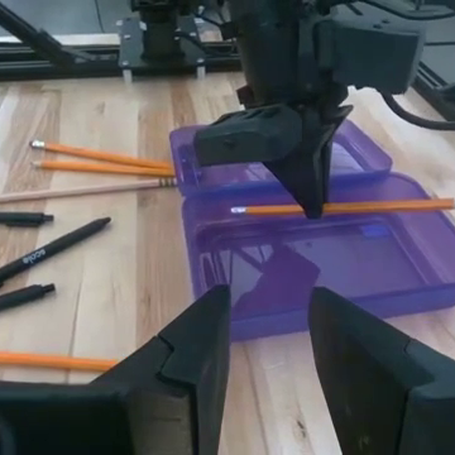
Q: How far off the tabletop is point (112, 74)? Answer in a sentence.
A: Relative to the tabletop, the height of point (112, 74) is 0.000 metres.
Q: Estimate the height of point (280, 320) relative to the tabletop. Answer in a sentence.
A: Measured up from the tabletop, point (280, 320) is at 0.025 metres.
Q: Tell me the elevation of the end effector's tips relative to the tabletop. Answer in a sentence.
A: To bring its tips level with the tabletop, the hand must descend 0.176 metres.
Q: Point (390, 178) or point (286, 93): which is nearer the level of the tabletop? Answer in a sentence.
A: Of point (390, 178) and point (286, 93), point (390, 178) is lower.
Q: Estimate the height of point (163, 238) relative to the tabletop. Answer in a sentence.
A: Relative to the tabletop, the height of point (163, 238) is 0.000 metres.
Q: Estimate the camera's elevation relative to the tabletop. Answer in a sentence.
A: The lens's height over the tabletop is 0.266 metres.
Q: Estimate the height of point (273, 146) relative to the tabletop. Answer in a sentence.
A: Relative to the tabletop, the height of point (273, 146) is 0.147 metres.
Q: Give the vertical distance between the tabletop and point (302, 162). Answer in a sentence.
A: Relative to the tabletop, the height of point (302, 162) is 0.100 metres.
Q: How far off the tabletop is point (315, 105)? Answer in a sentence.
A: Measured up from the tabletop, point (315, 105) is at 0.140 metres.
